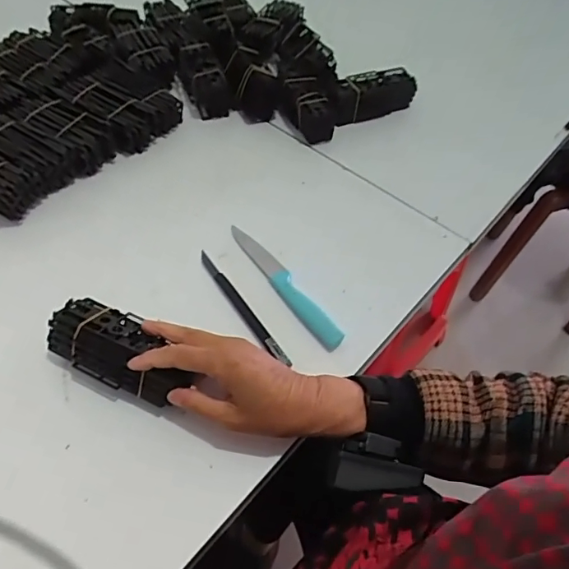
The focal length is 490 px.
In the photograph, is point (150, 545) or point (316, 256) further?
point (316, 256)

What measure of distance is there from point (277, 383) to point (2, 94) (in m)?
0.522

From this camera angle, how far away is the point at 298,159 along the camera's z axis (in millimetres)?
646

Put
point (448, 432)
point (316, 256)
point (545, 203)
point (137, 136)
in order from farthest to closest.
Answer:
point (545, 203) > point (316, 256) > point (137, 136) > point (448, 432)

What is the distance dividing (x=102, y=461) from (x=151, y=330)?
0.186 m

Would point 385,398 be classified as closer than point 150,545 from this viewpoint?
Yes

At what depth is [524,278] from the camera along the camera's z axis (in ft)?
4.941

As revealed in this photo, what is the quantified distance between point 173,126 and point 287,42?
22.5 centimetres

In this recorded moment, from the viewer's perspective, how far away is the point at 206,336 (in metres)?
0.411

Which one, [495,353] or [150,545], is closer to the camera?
[150,545]

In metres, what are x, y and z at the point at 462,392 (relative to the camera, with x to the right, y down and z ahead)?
(0.144, 0.088, 0.401)

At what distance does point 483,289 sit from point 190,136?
1.105m

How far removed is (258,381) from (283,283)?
0.155 m

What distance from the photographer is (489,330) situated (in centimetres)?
151.3

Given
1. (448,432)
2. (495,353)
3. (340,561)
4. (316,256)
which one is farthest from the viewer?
(495,353)

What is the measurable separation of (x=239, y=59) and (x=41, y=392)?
500 millimetres

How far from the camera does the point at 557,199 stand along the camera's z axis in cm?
120.1

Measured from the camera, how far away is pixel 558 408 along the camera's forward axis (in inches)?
15.27

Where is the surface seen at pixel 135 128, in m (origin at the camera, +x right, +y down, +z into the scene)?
(-0.183, -0.191, 0.606)

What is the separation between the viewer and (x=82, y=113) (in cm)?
59.5

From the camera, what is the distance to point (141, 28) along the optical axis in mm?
733

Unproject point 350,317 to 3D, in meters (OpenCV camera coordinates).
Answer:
(0.114, 0.057, 0.847)

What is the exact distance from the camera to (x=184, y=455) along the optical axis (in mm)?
537
